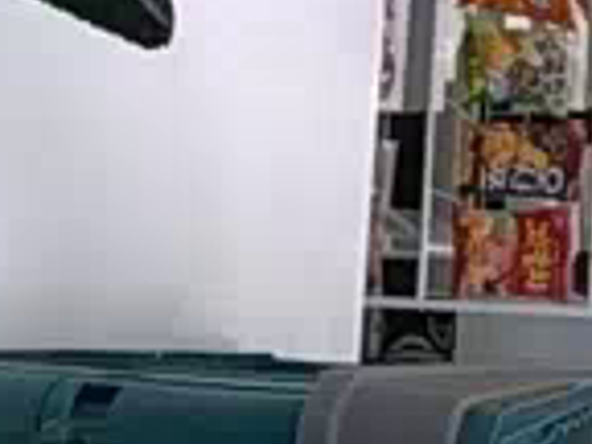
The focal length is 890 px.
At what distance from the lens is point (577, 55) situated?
5.133 ft

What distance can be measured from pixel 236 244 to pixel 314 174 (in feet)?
0.406

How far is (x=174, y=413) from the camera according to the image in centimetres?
28.0

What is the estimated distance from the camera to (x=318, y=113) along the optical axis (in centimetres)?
68.4

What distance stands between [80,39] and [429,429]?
0.927ft

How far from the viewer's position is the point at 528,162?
1.520m

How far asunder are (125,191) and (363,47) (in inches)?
13.43

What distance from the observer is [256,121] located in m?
0.599

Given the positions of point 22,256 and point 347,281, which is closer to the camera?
point 22,256

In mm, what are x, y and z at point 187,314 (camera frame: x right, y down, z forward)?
(-57, 52, 529)

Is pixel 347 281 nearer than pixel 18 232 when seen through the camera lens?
No

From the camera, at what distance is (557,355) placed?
2217 mm

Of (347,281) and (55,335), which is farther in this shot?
(347,281)

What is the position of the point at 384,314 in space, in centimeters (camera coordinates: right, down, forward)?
(24.8, 25.4, 245.9)

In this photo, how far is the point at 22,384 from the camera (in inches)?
12.06

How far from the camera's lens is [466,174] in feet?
5.043

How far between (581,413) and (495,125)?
1208 mm

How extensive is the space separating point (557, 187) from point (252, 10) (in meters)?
1.045

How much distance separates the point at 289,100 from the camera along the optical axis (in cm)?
64.3

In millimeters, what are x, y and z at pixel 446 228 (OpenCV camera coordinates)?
(273, 11, 1604)

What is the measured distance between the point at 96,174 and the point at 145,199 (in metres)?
0.040
